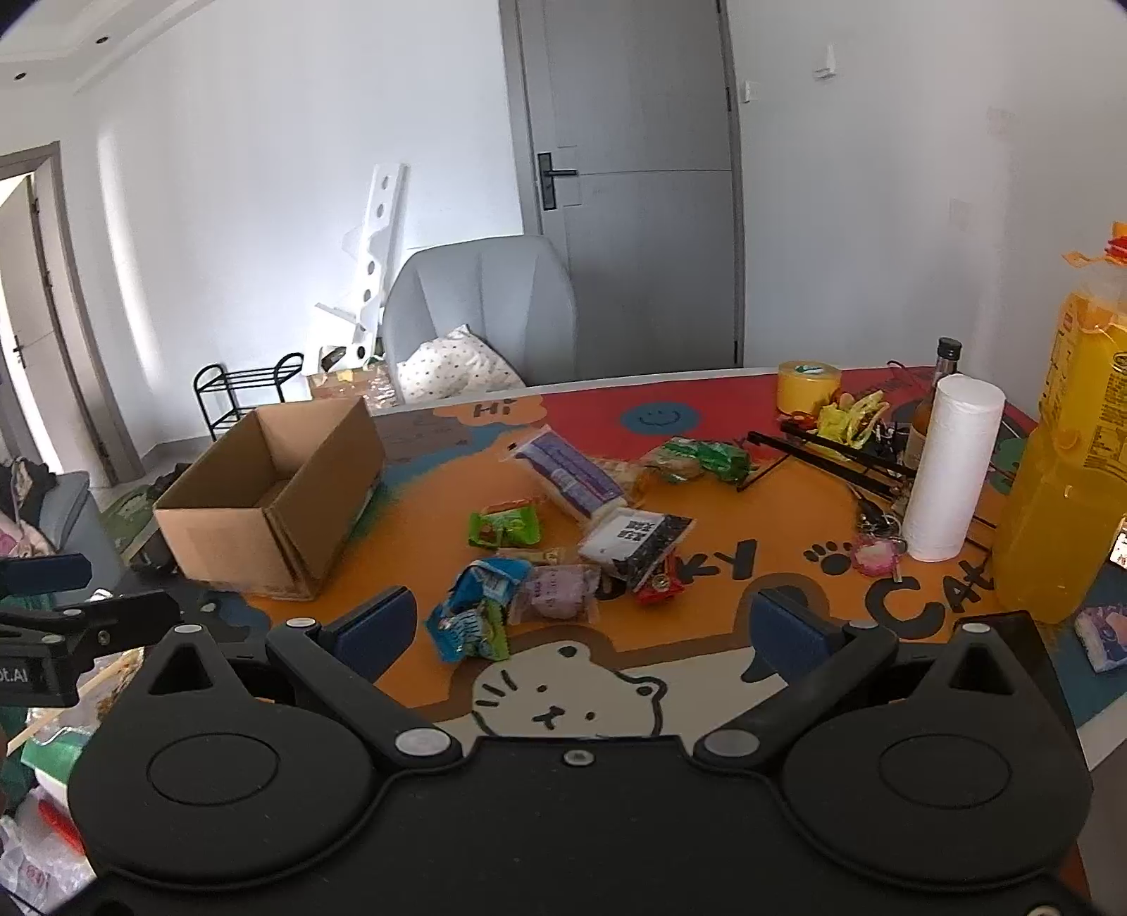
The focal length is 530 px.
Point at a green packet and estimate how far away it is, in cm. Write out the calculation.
Location: (511, 526)
Opposite edges: (469, 534), (539, 523)
Size in the image = √((539 − 469)² + (534 − 523)²) = 71 px
Physical size ≈ 6.1 cm
Distance = focal length × physical size / size in the image = 530 × 6.1 / 71 = 45.5 cm
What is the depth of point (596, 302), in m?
2.082
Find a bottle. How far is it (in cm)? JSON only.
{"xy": [949, 351], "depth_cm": 39.3}
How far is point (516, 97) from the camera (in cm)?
164.1
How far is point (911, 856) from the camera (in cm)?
3.2
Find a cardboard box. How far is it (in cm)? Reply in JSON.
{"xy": [260, 516], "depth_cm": 34.2}
